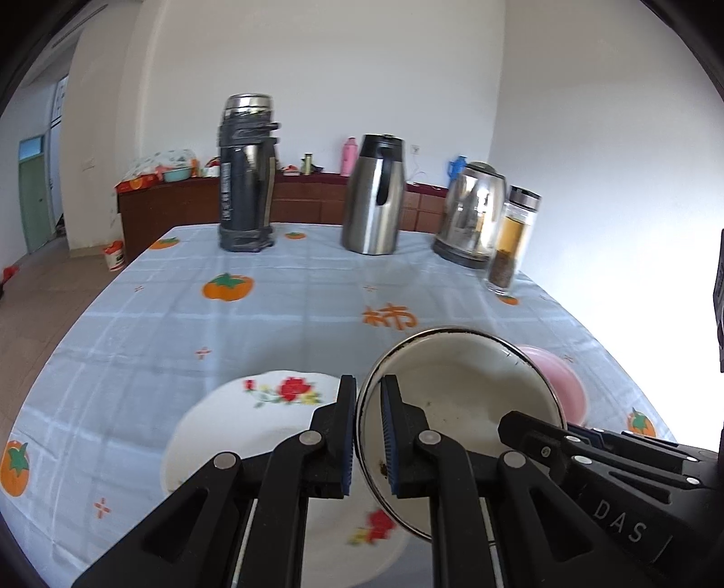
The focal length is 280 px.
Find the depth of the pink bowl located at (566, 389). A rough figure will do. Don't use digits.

twenty-three centimetres

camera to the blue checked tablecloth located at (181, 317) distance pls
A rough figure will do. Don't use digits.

thirty-three centimetres

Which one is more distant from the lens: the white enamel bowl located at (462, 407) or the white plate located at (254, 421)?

the white plate

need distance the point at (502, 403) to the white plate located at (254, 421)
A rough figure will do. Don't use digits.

eighteen centimetres

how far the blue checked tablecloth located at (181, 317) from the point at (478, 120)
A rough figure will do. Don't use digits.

two hundred ninety-six centimetres

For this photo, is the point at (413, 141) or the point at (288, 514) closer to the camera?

the point at (288, 514)

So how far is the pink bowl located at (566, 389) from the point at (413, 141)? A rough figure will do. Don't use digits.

two hundred sixty-one centimetres

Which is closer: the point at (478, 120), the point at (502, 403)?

the point at (502, 403)

